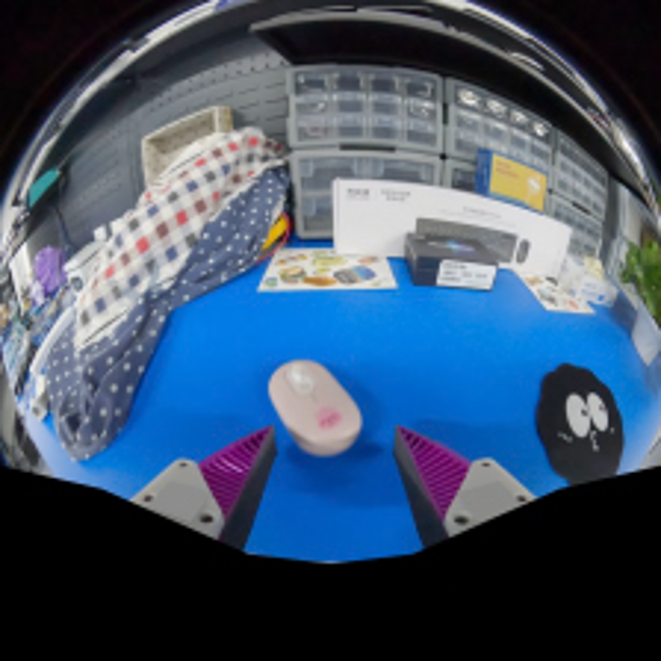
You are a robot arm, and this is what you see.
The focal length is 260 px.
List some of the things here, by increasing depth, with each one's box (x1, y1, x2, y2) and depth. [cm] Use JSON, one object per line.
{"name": "pink computer mouse", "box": [269, 360, 363, 457], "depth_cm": 19.7}
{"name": "checkered cloth", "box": [74, 127, 283, 348], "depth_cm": 28.9}
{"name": "yellow and blue box", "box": [475, 148, 549, 212], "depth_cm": 31.8}
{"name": "small black box", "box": [404, 233, 499, 289], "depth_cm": 35.5}
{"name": "clear plastic drawer cabinet", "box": [443, 159, 475, 192], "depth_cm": 38.7}
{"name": "white product box", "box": [333, 180, 572, 277], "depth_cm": 41.0}
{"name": "clear plastic drawer cabinet", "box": [289, 150, 443, 239], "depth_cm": 42.0}
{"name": "food sticker sheet", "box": [257, 248, 398, 292], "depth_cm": 43.2}

